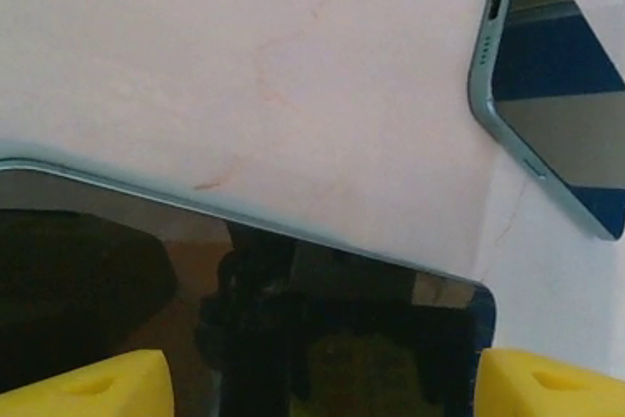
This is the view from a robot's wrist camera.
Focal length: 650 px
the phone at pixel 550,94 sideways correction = 84 mm right
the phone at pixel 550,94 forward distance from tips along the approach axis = 151 mm
